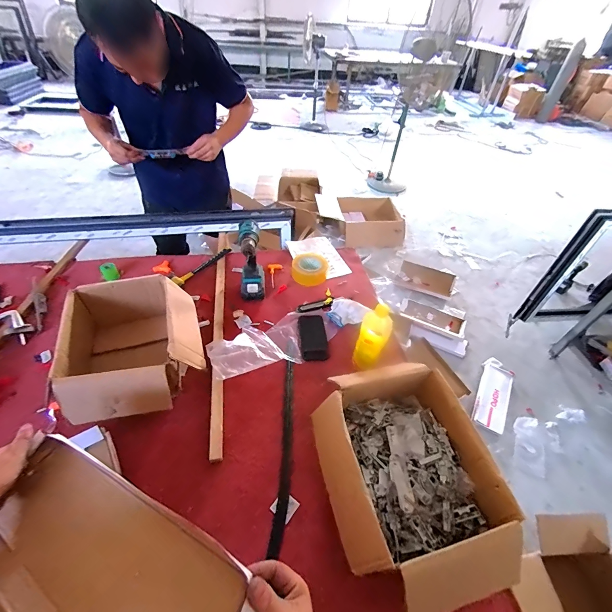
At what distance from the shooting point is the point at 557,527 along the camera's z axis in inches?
42.80

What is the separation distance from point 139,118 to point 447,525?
148.3 cm

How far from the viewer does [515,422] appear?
63.96 inches

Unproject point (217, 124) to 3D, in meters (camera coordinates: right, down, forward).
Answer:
(-0.378, -0.776, 1.299)

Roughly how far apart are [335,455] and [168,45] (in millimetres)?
1274

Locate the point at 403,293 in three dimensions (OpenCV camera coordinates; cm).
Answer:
(73.6, -9.5, 230.0)

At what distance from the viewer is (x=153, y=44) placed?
0.91 metres

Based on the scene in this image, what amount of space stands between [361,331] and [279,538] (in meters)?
0.46

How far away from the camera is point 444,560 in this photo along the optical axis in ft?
1.48

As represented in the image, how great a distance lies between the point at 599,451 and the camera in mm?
1697

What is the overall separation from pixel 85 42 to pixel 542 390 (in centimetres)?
281.6

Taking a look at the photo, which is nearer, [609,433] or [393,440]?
[393,440]

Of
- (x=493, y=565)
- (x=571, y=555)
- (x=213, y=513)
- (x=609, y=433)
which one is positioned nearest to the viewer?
(x=493, y=565)

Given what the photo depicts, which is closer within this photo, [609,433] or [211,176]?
[211,176]

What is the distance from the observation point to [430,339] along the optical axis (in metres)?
2.01

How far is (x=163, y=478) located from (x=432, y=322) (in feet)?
6.20

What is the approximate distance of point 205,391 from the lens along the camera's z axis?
0.76 m

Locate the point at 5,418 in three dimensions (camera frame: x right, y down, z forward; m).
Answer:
(-0.710, 0.267, 0.716)

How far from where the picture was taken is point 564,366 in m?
1.91

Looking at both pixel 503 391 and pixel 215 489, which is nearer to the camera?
pixel 215 489

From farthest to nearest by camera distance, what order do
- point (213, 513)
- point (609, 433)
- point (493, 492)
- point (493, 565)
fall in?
point (609, 433), point (213, 513), point (493, 492), point (493, 565)

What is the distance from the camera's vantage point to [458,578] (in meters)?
0.46

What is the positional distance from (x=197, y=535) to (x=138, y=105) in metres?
1.27
